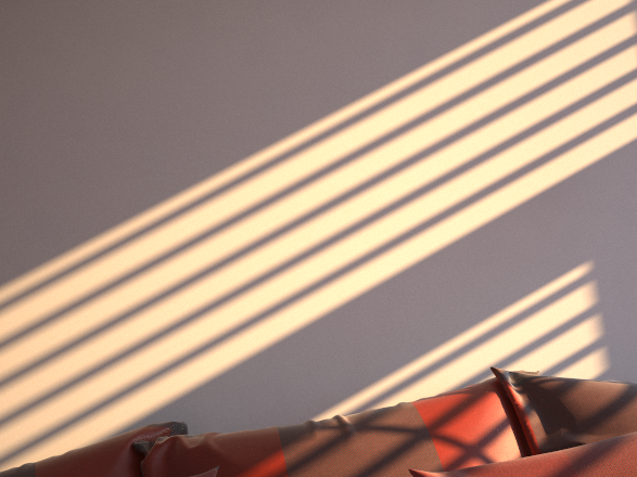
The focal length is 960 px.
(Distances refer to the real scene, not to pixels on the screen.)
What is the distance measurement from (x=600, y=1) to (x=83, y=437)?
1.42 metres

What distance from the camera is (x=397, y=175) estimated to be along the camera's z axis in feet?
6.58

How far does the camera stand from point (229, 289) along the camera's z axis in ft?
6.41

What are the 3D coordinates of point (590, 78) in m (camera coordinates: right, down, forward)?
(0.59, -0.34, 2.06)

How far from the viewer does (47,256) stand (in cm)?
194

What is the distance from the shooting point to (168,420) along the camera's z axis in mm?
1909

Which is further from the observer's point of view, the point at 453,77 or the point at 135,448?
the point at 453,77

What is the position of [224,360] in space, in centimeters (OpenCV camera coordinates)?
(-19, 25, 193)

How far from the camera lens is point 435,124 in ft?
6.65

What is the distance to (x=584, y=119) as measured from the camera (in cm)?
205

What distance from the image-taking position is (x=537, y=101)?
80.5 inches

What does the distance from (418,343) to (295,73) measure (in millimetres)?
613

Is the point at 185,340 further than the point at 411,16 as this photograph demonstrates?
No

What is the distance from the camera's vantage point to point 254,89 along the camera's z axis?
2.01 m

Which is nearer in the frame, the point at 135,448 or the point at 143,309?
the point at 135,448

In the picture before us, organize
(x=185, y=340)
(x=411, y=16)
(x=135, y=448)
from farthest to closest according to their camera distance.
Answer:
1. (x=411, y=16)
2. (x=185, y=340)
3. (x=135, y=448)

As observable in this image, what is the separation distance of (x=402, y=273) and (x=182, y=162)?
19.7 inches

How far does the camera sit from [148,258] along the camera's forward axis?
1952 millimetres

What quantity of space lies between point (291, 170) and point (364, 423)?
22.9 inches

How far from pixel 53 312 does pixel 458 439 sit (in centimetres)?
84

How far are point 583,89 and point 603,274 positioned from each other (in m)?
0.40

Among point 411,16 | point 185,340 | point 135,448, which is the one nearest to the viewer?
point 135,448

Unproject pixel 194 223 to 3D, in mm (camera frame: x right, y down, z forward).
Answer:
(-248, -28, 1967)
